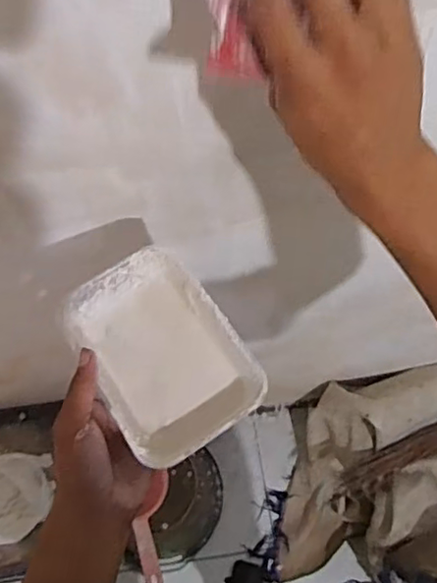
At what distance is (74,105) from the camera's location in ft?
1.55

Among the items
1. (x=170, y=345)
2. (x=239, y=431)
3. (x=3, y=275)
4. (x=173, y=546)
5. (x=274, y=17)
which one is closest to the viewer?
(x=274, y=17)

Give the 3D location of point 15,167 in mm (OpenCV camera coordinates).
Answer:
(-180, -110, 531)

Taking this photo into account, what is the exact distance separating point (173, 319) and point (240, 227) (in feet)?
0.62

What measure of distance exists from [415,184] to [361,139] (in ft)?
0.14

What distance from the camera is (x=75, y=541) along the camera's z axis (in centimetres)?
45.0

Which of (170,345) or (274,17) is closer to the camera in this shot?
(274,17)

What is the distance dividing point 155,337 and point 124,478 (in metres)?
0.12

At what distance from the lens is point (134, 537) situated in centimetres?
109.0

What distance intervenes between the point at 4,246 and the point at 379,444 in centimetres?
84.9

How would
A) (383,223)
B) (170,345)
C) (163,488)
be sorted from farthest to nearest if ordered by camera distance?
(163,488)
(170,345)
(383,223)

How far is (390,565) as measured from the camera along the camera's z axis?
1.15 m

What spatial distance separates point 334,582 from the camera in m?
1.33

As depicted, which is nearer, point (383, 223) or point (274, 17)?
point (274, 17)

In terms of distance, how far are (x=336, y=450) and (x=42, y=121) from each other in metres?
1.04

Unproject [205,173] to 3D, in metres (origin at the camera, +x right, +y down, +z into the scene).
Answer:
(-0.012, -0.111, 0.567)

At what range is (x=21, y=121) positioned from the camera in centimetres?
48.0

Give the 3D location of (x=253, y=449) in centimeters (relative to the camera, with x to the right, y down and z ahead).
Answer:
(8.3, 37.4, 145.4)

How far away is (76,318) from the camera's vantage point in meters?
0.53

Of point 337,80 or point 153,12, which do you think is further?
point 153,12

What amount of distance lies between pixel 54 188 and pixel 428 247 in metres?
0.36

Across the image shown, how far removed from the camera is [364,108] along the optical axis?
1.092 ft

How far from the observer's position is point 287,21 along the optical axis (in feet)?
1.02
